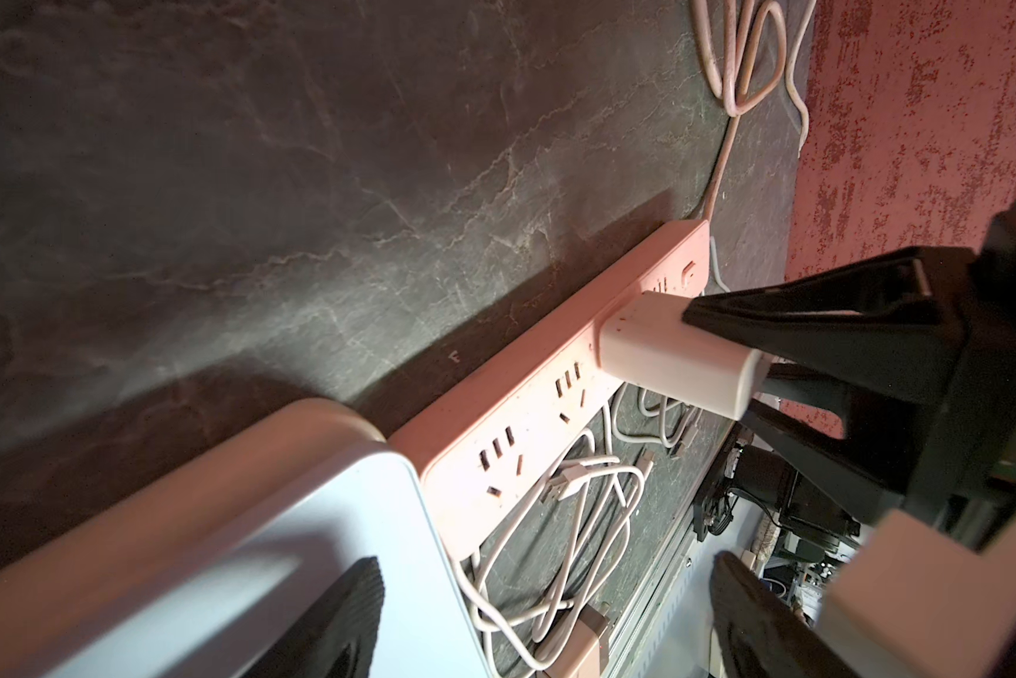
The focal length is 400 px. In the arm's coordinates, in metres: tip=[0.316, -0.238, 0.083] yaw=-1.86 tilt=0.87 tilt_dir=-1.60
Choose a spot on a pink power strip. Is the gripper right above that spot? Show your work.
Pink power strip: pixel (481, 444)
Going straight down, the gripper lands at: (436, 496)
Offset right in the picture ≈ 0.018 m
Offset up in the picture ≈ 0.009 m
Picture right, in the arm's axes = (cos(yaw), sin(yaw)) = (cos(-1.86), sin(-1.86)) = (-0.285, -0.958)
Picture up, in the arm's axes = (-sin(yaw), cos(yaw)) = (0.958, -0.285)
Move = offset right × picture right + offset up × picture up = 0.018 × (-0.285, -0.958) + 0.009 × (0.958, -0.285) = (0.003, -0.020) m
Target = tip + move = (0.316, -0.238) + (0.003, -0.020) = (0.319, -0.258) m
Distance to move = √(0.003² + (-0.020)²) = 0.02022 m
Lined up (within 0.02 m)? 0.02022 ≥ 0.02, so no
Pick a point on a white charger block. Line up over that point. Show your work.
White charger block: pixel (661, 353)
Going straight down, the gripper lands at: (436, 496)
Offset right in the picture ≈ 0.083 m
Offset up in the picture ≈ 0.031 m
Picture right, in the arm's axes = (cos(yaw), sin(yaw)) = (cos(-1.86), sin(-1.86)) = (-0.285, -0.958)
Picture up, in the arm's axes = (-sin(yaw), cos(yaw)) = (0.958, -0.285)
Move = offset right × picture right + offset up × picture up = 0.083 × (-0.285, -0.958) + 0.031 × (0.958, -0.285) = (0.006, -0.088) m
Target = tip + move = (0.316, -0.238) + (0.006, -0.088) = (0.322, -0.326) m
Distance to move = √(0.006² + (-0.088)²) = 0.088 m
Lined up already (within 0.02 m)? 0.088 ≥ 0.02, so no
